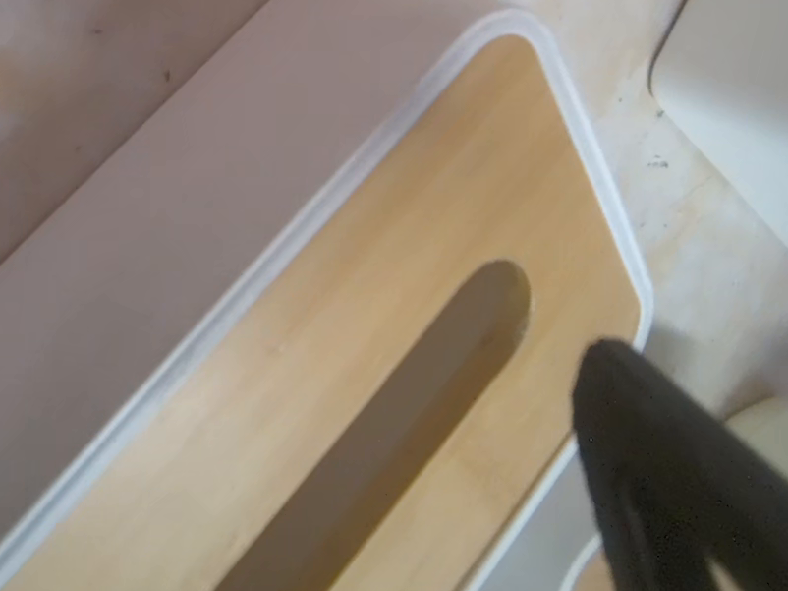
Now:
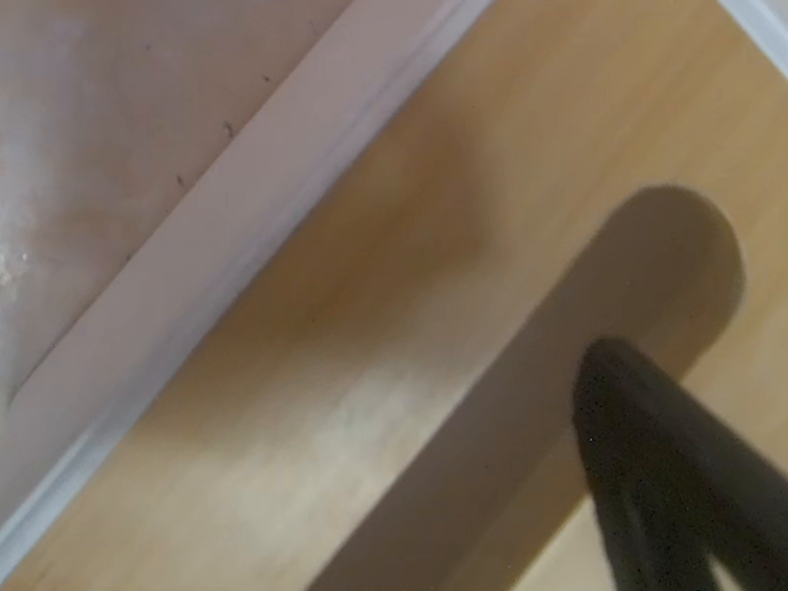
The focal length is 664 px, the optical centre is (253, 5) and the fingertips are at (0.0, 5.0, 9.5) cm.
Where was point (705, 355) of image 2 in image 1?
[497, 376]
